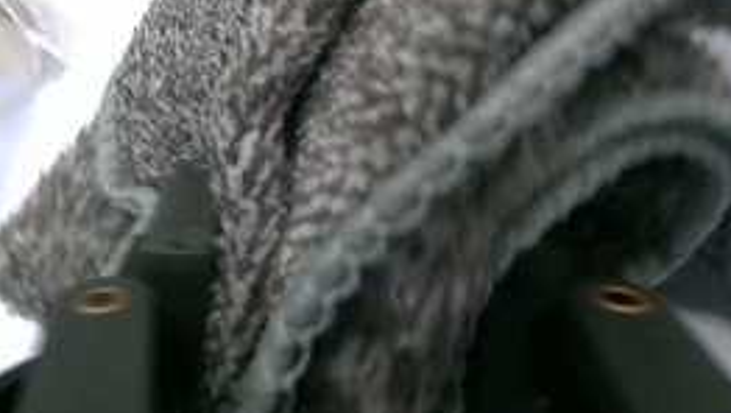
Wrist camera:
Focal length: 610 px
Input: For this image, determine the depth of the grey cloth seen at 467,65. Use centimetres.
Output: The depth is 6.3 centimetres.
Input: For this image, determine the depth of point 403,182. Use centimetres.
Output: The depth is 6.3 centimetres.
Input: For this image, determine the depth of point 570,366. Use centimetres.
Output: The depth is 7.3 centimetres.
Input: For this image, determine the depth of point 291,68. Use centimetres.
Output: The depth is 7.2 centimetres.
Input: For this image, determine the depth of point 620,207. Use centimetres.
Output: The depth is 9.4 centimetres.
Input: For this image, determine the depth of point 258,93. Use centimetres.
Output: The depth is 7.3 centimetres.
